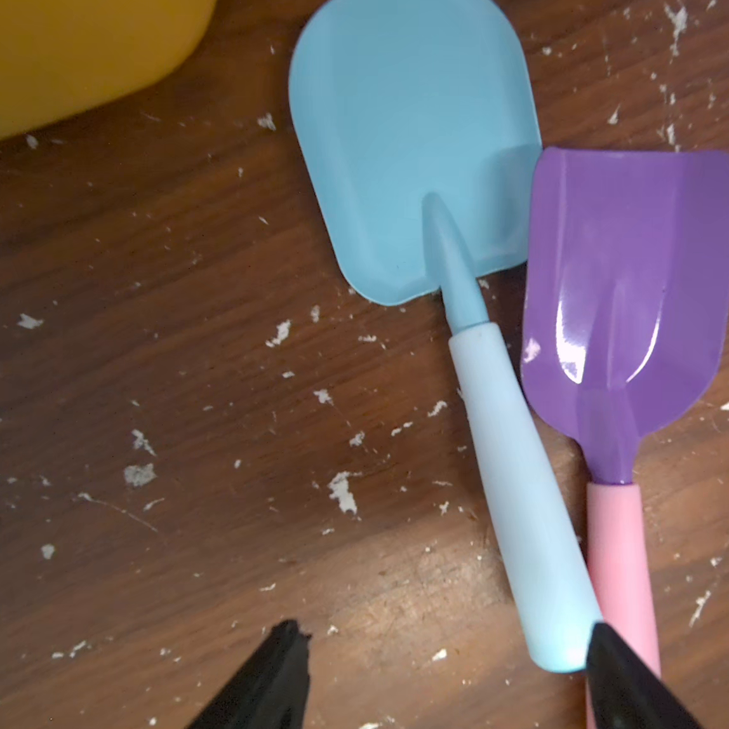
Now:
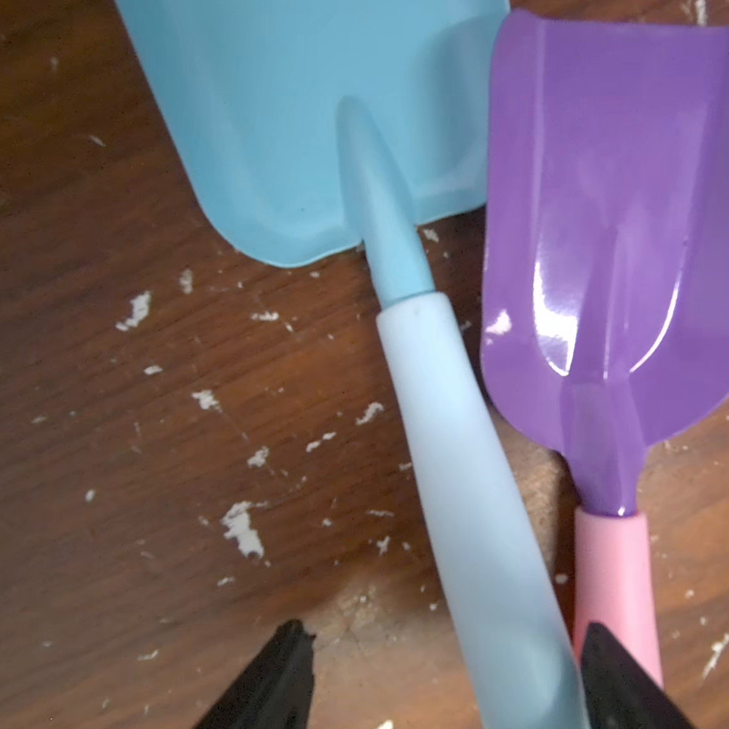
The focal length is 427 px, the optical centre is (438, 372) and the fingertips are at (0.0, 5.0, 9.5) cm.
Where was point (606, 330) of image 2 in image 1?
[608, 352]
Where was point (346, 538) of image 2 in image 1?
[417, 502]
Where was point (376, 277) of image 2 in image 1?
[449, 312]
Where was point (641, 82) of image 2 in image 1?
[629, 186]
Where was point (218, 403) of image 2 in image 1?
[331, 399]
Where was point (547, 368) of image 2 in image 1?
[566, 378]
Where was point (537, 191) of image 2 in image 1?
[559, 258]
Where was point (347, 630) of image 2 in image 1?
[414, 573]
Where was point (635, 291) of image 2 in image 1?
[628, 324]
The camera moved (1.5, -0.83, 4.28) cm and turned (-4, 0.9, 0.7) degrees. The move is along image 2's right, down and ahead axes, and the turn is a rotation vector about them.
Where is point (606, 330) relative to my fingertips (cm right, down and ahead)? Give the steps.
Same point in image 1: (608, 352)
Lens distortion: small, but non-square pixels can throw off triangulation
Estimated depth ≈ 10.5 cm
Right of the camera = (x - centre x) * depth / focal length = (606 - 438) * 10.5 / 427 = 4.1 cm
Down from the camera = (y - centre y) * depth / focal length = (330 - 372) * 10.5 / 427 = -1.0 cm
Offset = (right, down, depth) - fingertips = (4.1, -1.0, 10.5) - (0.0, 5.0, 9.5) = (4.1, -6.0, 1.0) cm
If I closed now, would that point be between the fingertips? no
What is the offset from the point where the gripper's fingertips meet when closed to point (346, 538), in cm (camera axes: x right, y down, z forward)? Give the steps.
Same point in image 1: (417, 502)
Lens distortion: small
With the camera's turn undone = (417, 502) rotated by (4, -0.9, -0.7) degrees = (412, 470)
Shift in y = 470 - 538 = -68 px
Pixels from centre = 470 - 372 = 98 px
Depth = (focal length * move down - pixels from centre * move ahead) / shift = (427 * (-0.83) - 98 * 4.28) / (-68) = (-354.41 - 419.44) / (-68) = -773.85 / (-68) = 11.4 cm
Right of the camera ≈ -2.5 cm
Down from the camera ≈ 4.1 cm
Offset = (right, down, depth) - fingertips = (-2.5, 4.1, 11.4) - (0.0, 5.0, 9.5) = (-2.5, -0.9, 1.9) cm
If I closed now, would that point be between the fingertips? no
